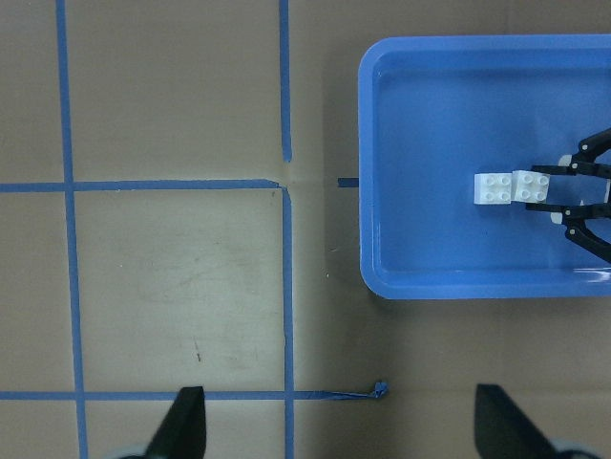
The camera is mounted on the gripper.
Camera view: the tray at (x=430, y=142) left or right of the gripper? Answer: right
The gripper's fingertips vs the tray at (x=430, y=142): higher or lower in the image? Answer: lower
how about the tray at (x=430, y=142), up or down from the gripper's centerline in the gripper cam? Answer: up
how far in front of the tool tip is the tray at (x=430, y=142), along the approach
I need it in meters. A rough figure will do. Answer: 0.34 meters
